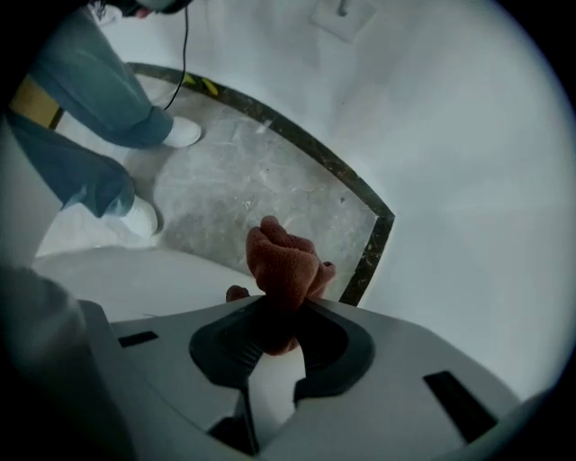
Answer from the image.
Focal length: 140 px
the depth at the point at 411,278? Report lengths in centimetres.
34.0 centimetres.
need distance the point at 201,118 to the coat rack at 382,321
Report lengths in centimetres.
Not found.
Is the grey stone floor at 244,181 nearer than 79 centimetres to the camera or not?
Yes.
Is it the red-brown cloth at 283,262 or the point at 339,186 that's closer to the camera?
The red-brown cloth at 283,262.
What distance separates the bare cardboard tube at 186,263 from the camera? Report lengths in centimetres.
No bare cardboard tube visible.
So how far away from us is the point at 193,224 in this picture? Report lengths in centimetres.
36.7 centimetres.
